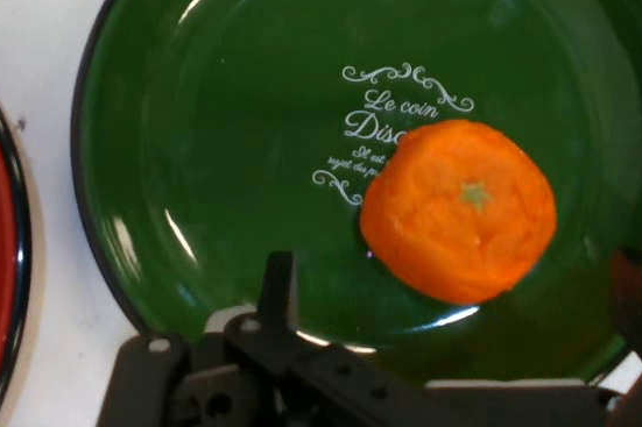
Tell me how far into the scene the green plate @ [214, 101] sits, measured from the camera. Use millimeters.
280 millimeters
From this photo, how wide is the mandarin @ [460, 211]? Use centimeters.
5.9 centimeters
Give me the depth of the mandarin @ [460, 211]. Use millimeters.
228 millimeters
